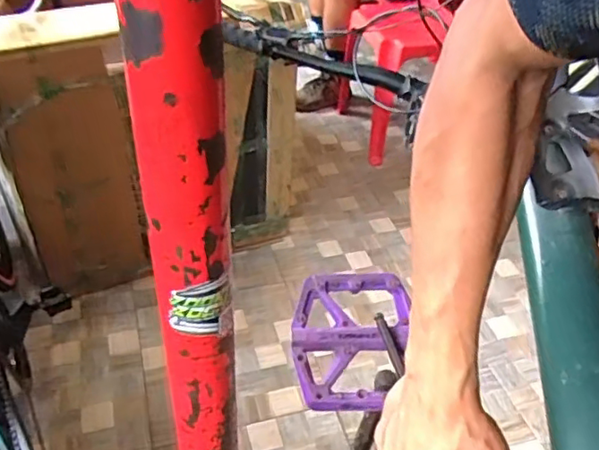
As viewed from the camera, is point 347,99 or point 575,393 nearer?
point 575,393

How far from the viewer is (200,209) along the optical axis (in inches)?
9.89

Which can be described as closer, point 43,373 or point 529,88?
point 529,88

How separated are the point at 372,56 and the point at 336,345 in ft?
7.640

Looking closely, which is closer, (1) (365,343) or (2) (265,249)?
(1) (365,343)

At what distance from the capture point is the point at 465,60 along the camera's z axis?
1.143 ft

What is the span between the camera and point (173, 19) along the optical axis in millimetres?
201

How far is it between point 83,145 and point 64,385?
54.1cm

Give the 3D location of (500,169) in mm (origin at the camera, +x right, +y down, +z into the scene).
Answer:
(123, -34, 359)

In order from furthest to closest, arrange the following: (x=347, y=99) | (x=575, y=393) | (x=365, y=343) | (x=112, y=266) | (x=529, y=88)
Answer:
(x=347, y=99) > (x=112, y=266) > (x=365, y=343) > (x=575, y=393) > (x=529, y=88)

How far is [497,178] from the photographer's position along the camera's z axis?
36.1 centimetres

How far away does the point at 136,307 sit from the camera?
59.47 inches

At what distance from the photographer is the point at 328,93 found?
2450 mm

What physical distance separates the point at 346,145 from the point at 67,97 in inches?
47.32

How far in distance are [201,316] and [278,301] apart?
1272 millimetres

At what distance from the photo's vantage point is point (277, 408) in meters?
1.288

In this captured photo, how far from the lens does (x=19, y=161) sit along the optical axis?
1280mm

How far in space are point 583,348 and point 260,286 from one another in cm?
121.8

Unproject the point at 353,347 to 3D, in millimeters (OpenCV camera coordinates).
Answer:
(45, 102, 487)

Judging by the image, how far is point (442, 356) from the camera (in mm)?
385

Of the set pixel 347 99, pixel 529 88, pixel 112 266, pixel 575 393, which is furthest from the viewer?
pixel 347 99

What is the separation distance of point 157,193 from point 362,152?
6.669ft

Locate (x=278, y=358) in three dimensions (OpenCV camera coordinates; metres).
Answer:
(-0.049, 0.319, 1.408)
